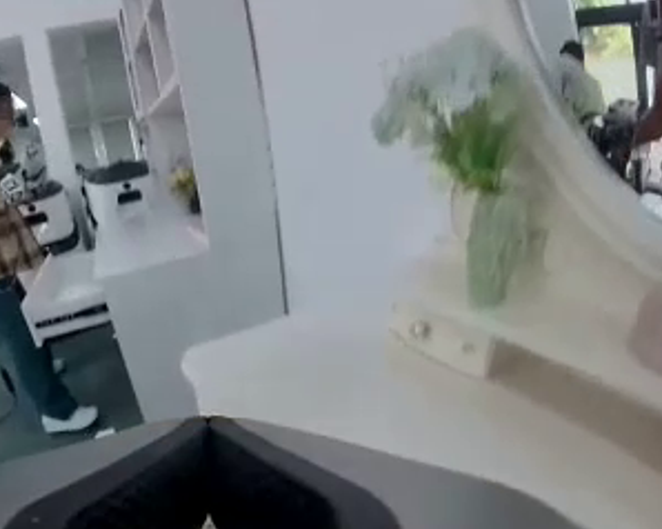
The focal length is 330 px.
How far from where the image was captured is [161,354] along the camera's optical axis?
97.9cm

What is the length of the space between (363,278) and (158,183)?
1.23 metres

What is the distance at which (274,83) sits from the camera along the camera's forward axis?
0.89 metres

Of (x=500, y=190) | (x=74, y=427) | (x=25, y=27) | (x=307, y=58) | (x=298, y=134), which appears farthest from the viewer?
(x=25, y=27)

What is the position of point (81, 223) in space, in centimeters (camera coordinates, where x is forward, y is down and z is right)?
(195.4, -29.4, -178.1)

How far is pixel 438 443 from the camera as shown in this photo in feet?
1.14

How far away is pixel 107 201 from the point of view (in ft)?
5.89

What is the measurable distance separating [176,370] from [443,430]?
93.8cm

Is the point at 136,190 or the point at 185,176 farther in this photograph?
the point at 136,190

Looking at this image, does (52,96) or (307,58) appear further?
(52,96)

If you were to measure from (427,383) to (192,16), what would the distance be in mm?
1044

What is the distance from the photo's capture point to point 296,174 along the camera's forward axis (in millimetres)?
937

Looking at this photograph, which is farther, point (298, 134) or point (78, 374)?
point (78, 374)

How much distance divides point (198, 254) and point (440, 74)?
86.1 cm

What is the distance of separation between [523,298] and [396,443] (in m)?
0.23

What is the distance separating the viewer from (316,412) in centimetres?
39.1

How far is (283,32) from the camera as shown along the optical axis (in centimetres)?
76.4

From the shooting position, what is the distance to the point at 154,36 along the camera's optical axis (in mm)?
901

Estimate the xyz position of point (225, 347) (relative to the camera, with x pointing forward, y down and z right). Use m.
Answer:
(0.505, 0.135, -0.160)

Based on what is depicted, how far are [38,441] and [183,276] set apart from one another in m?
1.20

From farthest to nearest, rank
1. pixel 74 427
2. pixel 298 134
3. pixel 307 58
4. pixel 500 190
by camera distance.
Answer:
1. pixel 74 427
2. pixel 298 134
3. pixel 307 58
4. pixel 500 190

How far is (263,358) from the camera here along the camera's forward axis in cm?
48.3

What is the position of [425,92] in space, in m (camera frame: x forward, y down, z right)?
(0.308, -0.159, 0.097)
